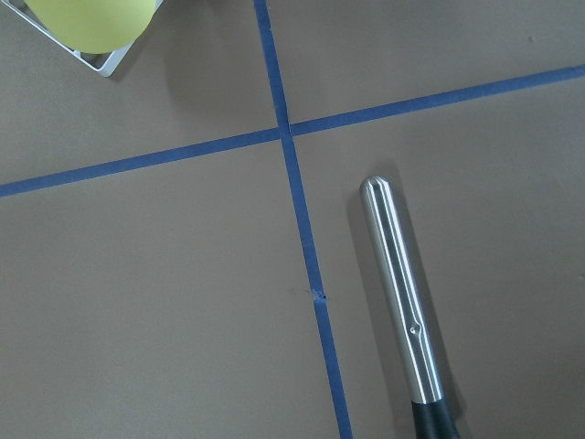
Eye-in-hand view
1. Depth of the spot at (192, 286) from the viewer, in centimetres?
That's 34.8 centimetres.
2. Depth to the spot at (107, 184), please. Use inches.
Around 13.9 inches.
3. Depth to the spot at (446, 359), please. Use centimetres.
Its depth is about 33.8 centimetres.
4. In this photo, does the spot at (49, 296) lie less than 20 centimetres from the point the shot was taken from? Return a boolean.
false
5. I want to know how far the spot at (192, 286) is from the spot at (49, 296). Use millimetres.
My estimate is 121 millimetres.
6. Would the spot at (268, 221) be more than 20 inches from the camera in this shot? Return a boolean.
false
